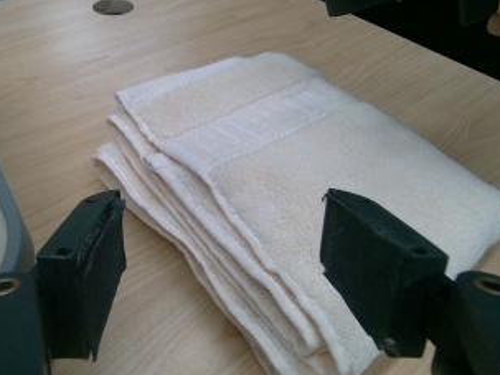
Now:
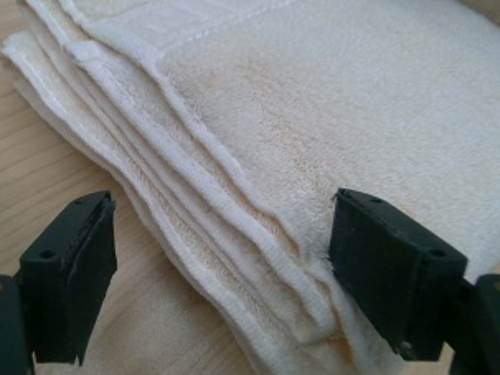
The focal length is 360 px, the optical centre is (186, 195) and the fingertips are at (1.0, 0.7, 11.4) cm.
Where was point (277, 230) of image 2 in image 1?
[282, 283]
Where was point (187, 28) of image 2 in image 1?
[226, 150]
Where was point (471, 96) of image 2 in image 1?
[411, 201]
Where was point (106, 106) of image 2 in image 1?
[172, 199]
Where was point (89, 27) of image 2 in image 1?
[159, 144]
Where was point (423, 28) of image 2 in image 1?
[382, 152]
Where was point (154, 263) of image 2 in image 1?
[201, 308]
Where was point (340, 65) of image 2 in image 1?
[326, 178]
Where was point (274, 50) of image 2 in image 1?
[283, 167]
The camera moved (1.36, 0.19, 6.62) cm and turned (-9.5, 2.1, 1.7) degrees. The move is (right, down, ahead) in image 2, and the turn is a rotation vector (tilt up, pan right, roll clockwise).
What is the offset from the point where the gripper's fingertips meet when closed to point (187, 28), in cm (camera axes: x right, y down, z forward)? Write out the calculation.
In image 1: (226, 150)
Lens distortion: small
Corrected for the turn = (226, 150) rotated by (9.5, -2.1, -1.7) degrees = (212, 87)
Disparity in y = 87 − 28 = 59 px
Pixels from centre = 87 − 195 = -108 px
Depth = (focal length × move down − pixels from centre × move ahead) ÷ disparity = (360 × 0.19 − (-108) × 6.62) ÷ 59 = (68.4 − (-714.96)) ÷ 59 = 783.36 ÷ 59 = 13.3 cm
Right of the camera = (x − centre x) × depth ÷ focal length = (187 − 186) × 13.3 ÷ 360 = 0.0 cm
Down from the camera = (y − centre y) × depth ÷ focal length = (28 − 195) × 13.3 ÷ 360 = -6.2 cm
From the fingertips = (right, down, depth) − fingertips = (0.0, -6.2, 13.3) − (1.0, 0.7, 11.4) = (-1.0, -6.9, 1.9) cm
If I closed now, would that point be between the fingertips? no
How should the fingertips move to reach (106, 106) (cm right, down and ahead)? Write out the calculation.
In image 1: (172, 199)
Lens distortion: small
Corrected for the turn = (172, 199) rotated by (9.5, -2.1, -1.7) degrees = (158, 139)
Disparity in x = 158 − 106 = 52 px
Pixels from centre = 158 − 186 = -28 px
Depth = (focal length × move right − pixels from centre × move ahead) ÷ disparity = (360 × 1.36 − (-28) × 6.62) ÷ 52 = (489.6 − (-185.36)) ÷ 52 = 674.96 ÷ 52 = 13.0 cm
Right of the camera = (x − centre x) × depth ÷ focal length = (106 − 186) × 13.0 ÷ 360 = -2.9 cm
Down from the camera = (y − centre y) × depth ÷ focal length = (106 − 195) × 13.0 ÷ 360 = -3.2 cm
From the fingertips = (right, down, depth) − fingertips = (-2.9, -3.2, 13.0) − (1.0, 0.7, 11.4) = (-3.9, -3.9, 1.6) cm
If I closed now, would that point be between the fingertips? no
